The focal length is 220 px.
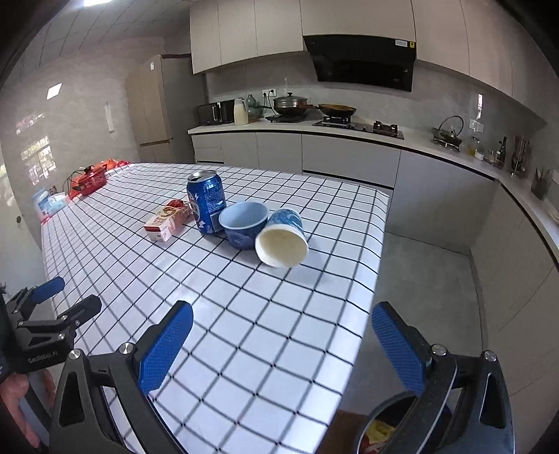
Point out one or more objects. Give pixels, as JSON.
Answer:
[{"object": "bin", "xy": [388, 430]}]

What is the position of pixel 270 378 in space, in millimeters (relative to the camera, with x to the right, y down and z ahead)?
(-11, 144, 192)

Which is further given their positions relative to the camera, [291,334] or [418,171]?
[418,171]

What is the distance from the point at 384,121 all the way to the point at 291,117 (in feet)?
2.83

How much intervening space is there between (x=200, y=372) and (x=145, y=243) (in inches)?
11.98

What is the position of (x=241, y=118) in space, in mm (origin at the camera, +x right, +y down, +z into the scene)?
(-368, -1132, 1724)

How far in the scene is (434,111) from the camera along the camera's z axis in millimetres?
1275

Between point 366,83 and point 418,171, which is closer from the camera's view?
point 418,171

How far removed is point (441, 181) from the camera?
1203mm

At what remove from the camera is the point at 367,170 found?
146.8cm

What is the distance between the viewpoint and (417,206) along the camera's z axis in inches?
56.37

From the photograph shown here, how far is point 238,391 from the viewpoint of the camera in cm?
18.1

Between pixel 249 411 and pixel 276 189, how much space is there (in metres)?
0.46

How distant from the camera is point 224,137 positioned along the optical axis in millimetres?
1863

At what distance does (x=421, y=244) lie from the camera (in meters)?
1.57

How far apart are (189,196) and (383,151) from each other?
1436mm

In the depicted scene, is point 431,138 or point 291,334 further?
point 431,138

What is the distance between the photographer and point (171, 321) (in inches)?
3.34
